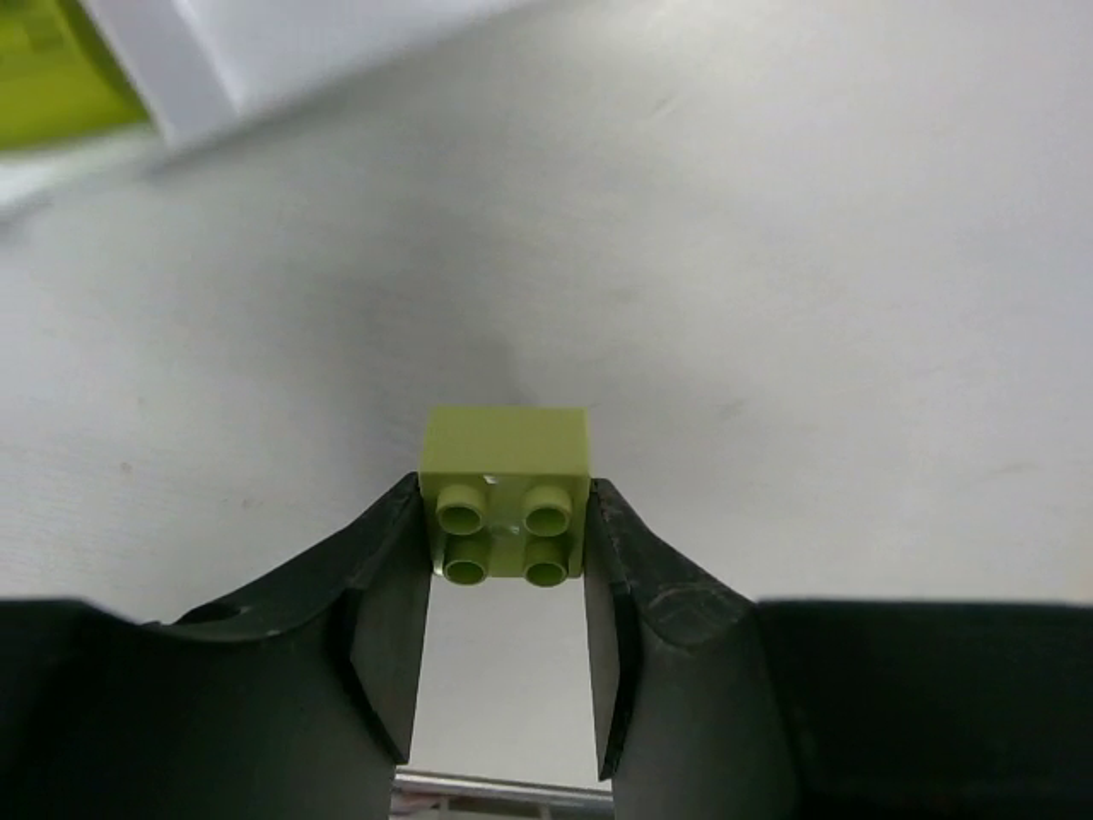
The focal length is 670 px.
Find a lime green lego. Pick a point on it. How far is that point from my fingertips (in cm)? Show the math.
Where the fingertips would meet: pixel (509, 492), depth ≈ 14.9 cm
Lime green lego: pixel (506, 477), depth ≈ 13.3 cm
Forward = object depth − fingertip depth = 13.3 − 14.9 = -1.6 cm
Right of the fingertips ≈ 0.0 cm
Down from the fingertips ≈ -0.5 cm
Total distance = √(forward² + right² + down²) = √((-1.6)² + 0.0² + (-0.5)²) = 1.7 cm
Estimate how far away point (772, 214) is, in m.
0.161
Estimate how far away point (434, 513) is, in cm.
13.6
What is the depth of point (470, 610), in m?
0.231
